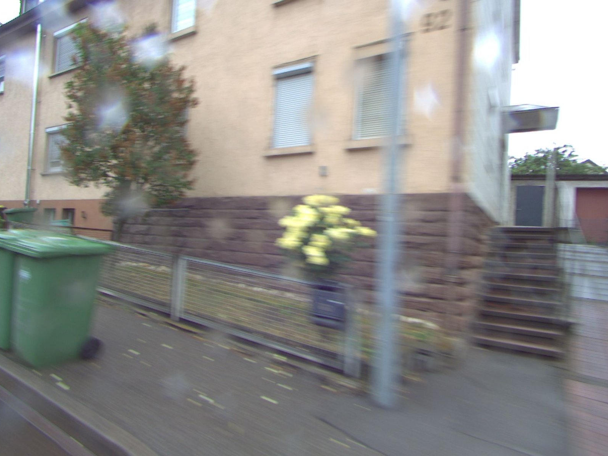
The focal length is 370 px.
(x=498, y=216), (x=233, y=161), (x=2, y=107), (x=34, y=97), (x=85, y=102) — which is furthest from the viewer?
(x=2, y=107)

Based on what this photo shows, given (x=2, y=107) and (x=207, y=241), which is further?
(x=2, y=107)

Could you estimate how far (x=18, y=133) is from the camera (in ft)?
40.4

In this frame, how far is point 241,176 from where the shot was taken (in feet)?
24.0

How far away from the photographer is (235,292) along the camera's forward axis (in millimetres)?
6579

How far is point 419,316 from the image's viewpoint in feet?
17.5

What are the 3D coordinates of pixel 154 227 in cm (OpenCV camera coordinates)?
(-336, 0, 847)

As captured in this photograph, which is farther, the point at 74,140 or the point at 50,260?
the point at 74,140

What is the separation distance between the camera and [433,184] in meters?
5.43

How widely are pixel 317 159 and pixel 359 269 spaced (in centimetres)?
195

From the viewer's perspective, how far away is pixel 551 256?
6.36 m

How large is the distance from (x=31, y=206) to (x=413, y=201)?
1169cm

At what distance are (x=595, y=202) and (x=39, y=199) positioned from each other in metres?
20.0

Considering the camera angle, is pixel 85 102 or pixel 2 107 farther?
pixel 2 107

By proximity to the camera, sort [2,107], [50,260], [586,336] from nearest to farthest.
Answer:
[50,260], [586,336], [2,107]

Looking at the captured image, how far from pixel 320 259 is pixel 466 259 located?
8.38ft

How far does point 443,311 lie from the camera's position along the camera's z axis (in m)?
5.19

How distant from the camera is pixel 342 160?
619cm

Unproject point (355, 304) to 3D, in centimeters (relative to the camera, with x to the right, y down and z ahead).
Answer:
(78, 113, 571)

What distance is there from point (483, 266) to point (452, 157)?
7.74ft

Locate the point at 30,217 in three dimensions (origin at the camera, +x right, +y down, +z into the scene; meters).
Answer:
(-7.89, -0.29, 10.89)

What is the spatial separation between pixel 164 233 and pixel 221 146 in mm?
2318

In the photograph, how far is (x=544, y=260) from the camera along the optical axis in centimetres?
646
